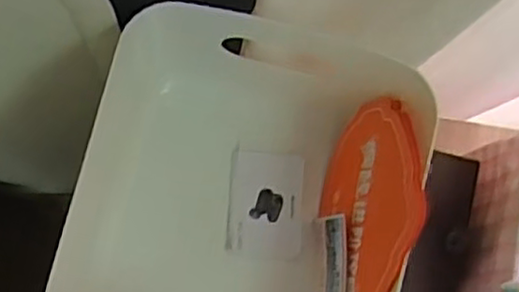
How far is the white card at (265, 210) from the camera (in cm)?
49.8
